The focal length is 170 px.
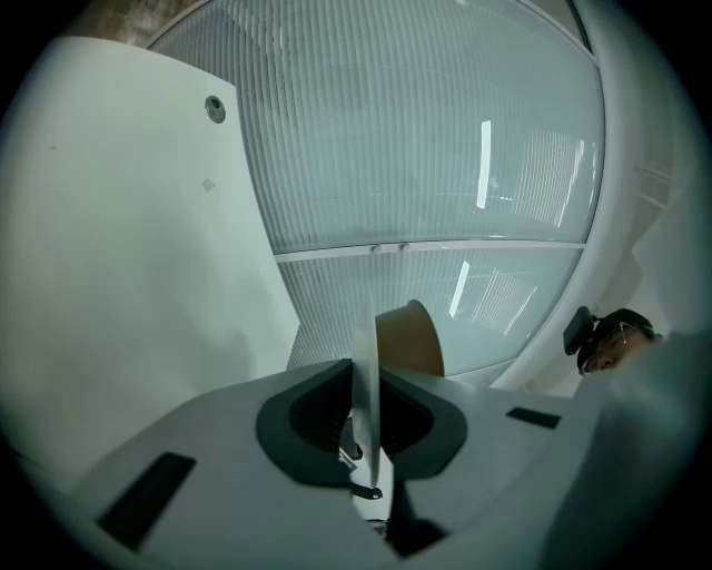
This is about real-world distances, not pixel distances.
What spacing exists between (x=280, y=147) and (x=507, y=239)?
872mm

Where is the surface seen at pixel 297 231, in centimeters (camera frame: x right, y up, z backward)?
(-20.1, 17.5, -53.2)

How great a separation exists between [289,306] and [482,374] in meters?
1.650

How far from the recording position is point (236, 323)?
312mm

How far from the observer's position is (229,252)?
1.001ft

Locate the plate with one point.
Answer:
[366,390]

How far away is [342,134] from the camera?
0.375 m

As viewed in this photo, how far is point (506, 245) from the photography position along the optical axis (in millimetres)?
539

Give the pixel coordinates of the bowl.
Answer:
[412,340]

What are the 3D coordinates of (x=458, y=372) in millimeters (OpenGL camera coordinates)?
(804, -708, -1122)

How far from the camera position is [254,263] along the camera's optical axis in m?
0.393

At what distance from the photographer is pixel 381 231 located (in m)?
0.539

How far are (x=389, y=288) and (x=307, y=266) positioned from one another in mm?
332

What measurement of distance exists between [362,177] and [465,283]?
59.5 cm

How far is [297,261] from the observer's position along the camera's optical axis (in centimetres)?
58.9

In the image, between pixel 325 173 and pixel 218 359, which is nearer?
pixel 218 359

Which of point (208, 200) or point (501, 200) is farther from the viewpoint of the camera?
point (501, 200)

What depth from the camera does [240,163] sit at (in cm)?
31.1
